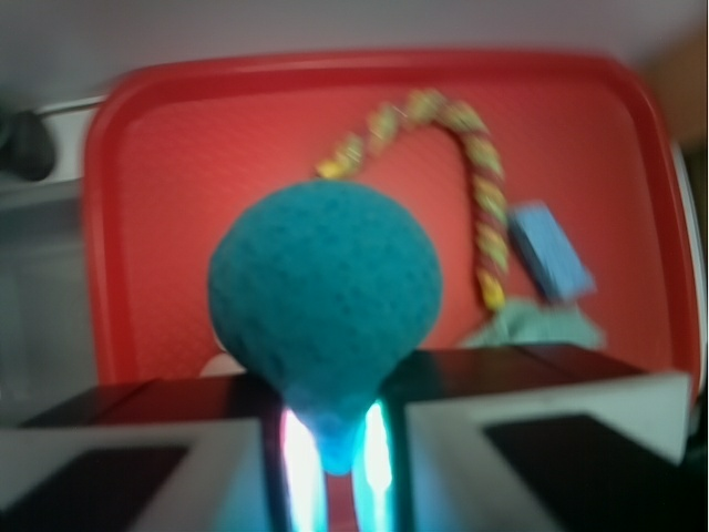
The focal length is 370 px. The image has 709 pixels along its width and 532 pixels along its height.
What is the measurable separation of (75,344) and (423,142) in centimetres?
26.5

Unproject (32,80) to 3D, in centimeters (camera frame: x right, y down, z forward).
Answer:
(-18.2, -11.4, 19.6)

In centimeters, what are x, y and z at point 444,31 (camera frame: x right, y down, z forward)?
(7.2, -15.9, 23.3)

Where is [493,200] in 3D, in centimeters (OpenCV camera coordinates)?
(9.6, -4.4, 22.0)

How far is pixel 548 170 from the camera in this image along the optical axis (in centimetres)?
24.2

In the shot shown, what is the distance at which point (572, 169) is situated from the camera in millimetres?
244

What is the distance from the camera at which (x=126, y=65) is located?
204 mm

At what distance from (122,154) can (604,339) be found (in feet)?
1.09

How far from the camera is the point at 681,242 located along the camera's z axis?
0.24m

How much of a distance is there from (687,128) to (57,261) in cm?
45.6

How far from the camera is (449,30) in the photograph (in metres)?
0.23

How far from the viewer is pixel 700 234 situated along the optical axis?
26.3 cm

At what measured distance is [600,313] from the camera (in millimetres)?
242

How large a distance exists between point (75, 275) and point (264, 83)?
0.18 m

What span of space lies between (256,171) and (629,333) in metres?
0.28

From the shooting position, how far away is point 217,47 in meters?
0.21

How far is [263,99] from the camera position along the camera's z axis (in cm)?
22.2

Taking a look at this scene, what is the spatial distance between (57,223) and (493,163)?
0.906 ft
